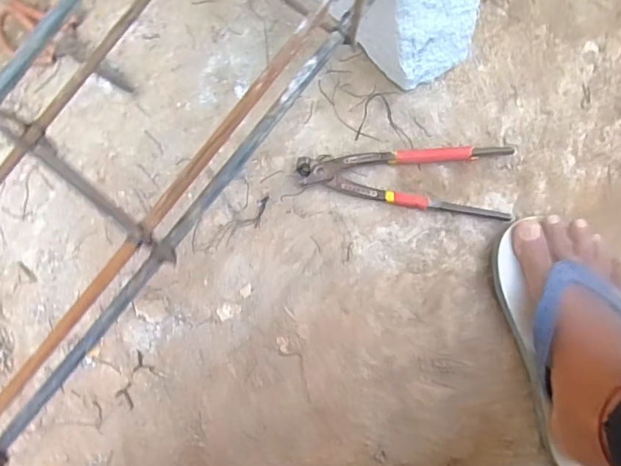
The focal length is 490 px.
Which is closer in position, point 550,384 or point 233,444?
point 550,384

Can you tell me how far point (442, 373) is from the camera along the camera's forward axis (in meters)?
0.50

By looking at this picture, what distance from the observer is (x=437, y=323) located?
0.50 m

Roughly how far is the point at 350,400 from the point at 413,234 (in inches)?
7.26

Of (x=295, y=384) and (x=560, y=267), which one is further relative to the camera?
(x=295, y=384)

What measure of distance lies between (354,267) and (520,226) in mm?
165

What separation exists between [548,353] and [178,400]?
377mm

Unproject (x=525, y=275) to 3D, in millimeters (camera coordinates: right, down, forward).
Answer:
(203, 40, 467)

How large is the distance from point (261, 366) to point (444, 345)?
0.19 metres

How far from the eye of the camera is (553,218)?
0.46 metres

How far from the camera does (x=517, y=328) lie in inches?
18.60

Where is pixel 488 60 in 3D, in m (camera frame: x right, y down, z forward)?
(0.188, -0.183, 0.523)

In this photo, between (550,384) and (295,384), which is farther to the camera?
(295,384)

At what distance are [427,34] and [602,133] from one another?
217 mm

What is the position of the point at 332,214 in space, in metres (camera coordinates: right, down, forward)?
(0.023, -0.019, 0.520)

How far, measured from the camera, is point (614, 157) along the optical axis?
19.86 inches

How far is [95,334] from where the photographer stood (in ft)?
1.03

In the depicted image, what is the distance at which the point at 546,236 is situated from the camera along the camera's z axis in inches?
18.18

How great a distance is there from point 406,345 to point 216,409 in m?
0.22

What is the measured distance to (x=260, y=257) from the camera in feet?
1.73

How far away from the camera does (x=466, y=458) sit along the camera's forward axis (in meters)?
0.49
